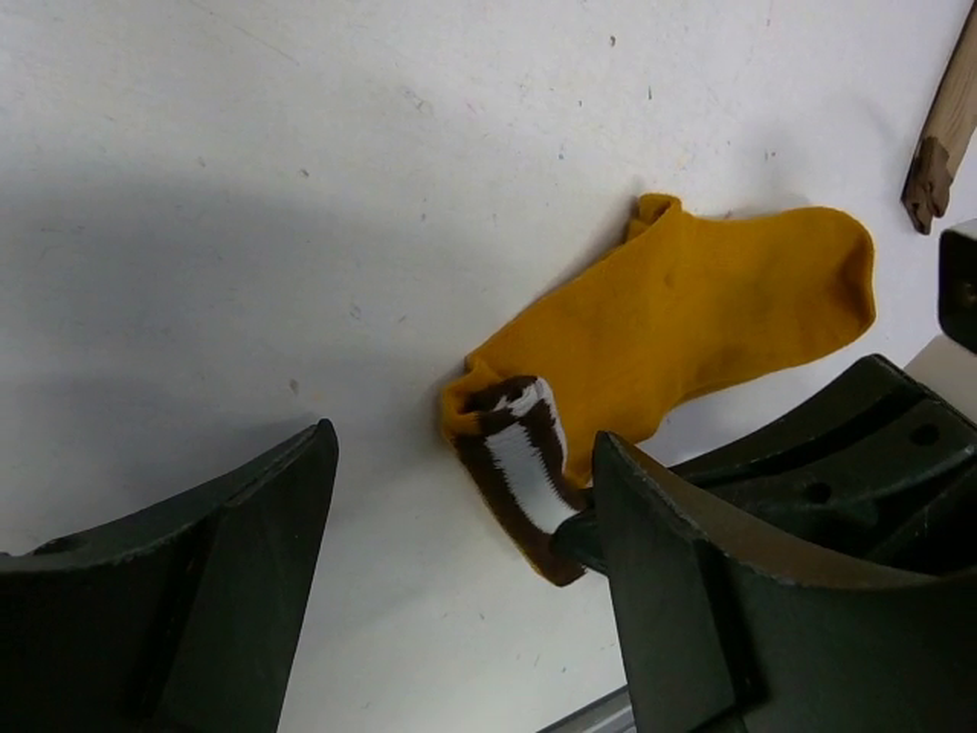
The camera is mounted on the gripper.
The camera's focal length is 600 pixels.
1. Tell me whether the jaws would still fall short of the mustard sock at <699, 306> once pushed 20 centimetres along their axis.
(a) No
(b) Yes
a
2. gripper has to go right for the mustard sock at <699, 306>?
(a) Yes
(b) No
a
